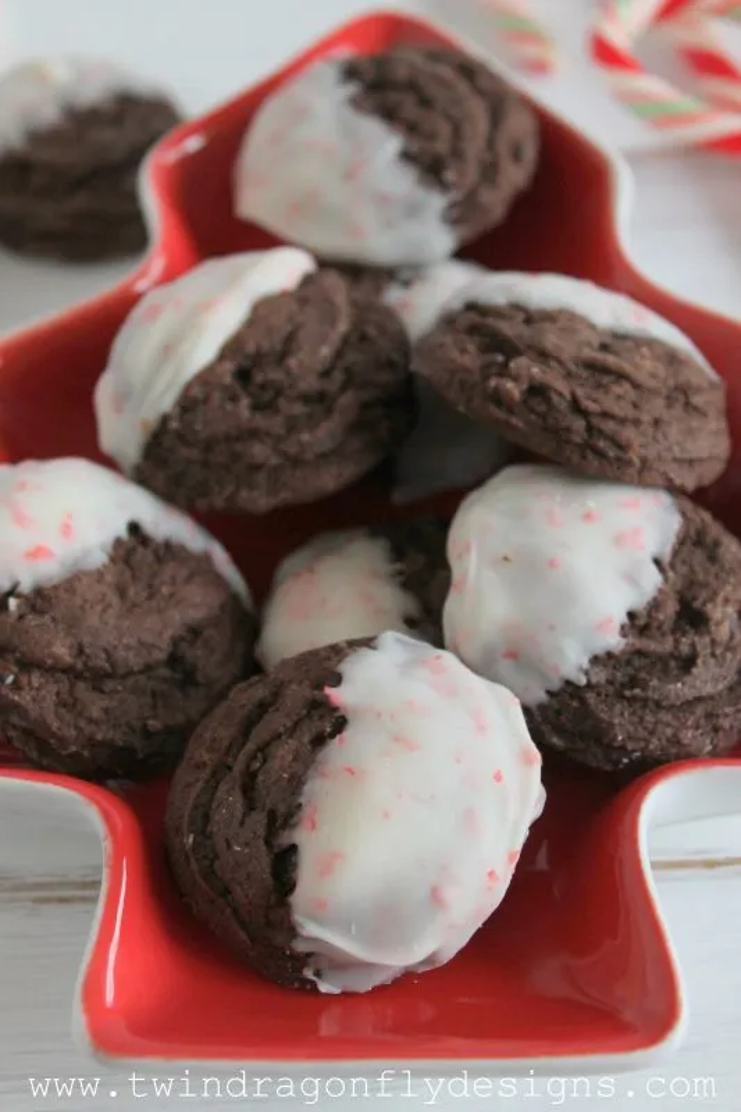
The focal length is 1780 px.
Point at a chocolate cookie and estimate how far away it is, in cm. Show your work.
Pixel: (394, 794)
Endpoints: (193, 911), (519, 710)
Apparent span = sqrt((519 - 193)^2 + (911 - 710)^2) = 383 px
True span: about 5.2 cm
Distance = focal length * true span / apparent span = 1780 * 5.2 / 383 = 24.2 cm
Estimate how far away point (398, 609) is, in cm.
28.1
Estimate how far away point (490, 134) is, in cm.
32.1
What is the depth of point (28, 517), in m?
0.27
